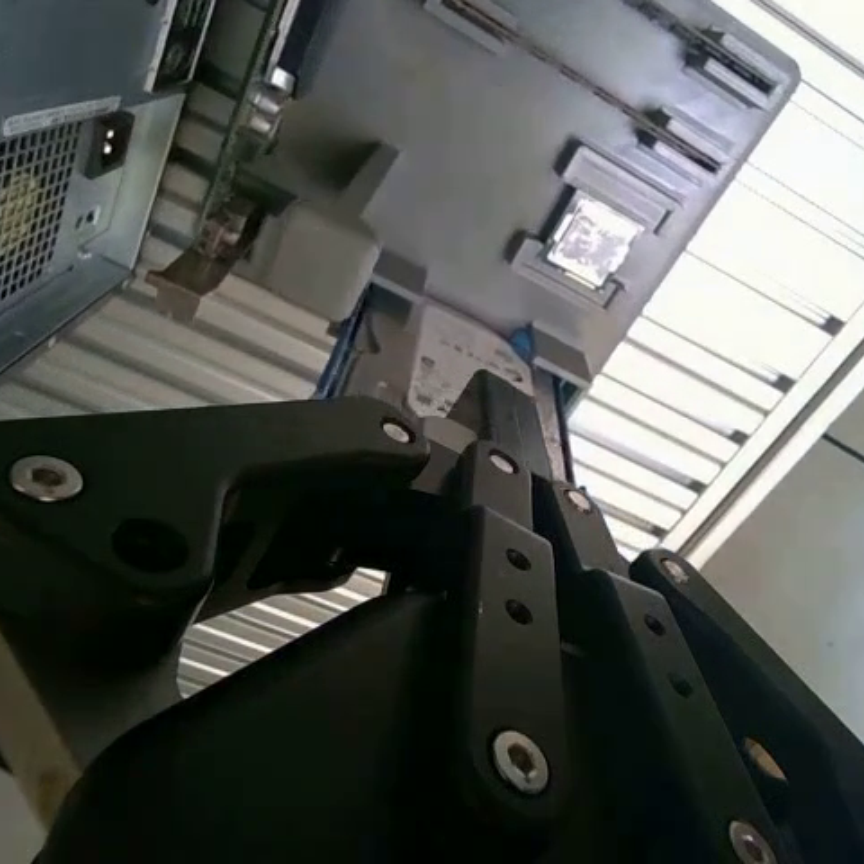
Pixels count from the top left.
Any idea how wide the square silver processor @ (591, 242) is?
Options: 3.6 cm | 7.3 cm
=> 3.6 cm
What depth would a depth sensor at the camera report for the square silver processor @ (591, 242)?
Options: 33.4 cm | 19.9 cm
=> 33.4 cm
